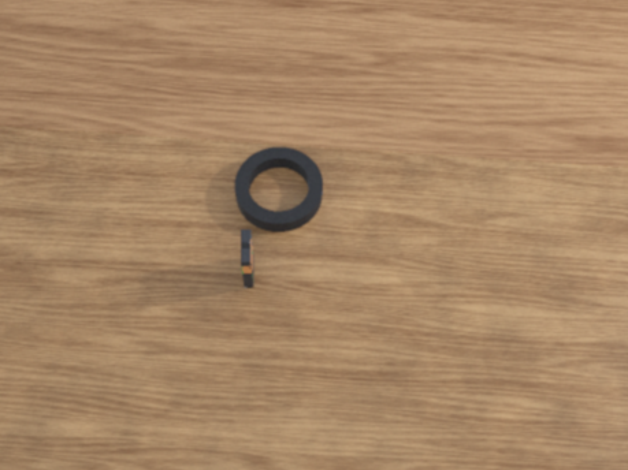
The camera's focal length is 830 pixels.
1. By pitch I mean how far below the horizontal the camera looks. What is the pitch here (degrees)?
Approx. 64 degrees.
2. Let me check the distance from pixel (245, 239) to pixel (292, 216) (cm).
Approx. 9.3 cm.
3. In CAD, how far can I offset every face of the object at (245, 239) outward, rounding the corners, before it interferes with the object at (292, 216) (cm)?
Approx. 3.8 cm.
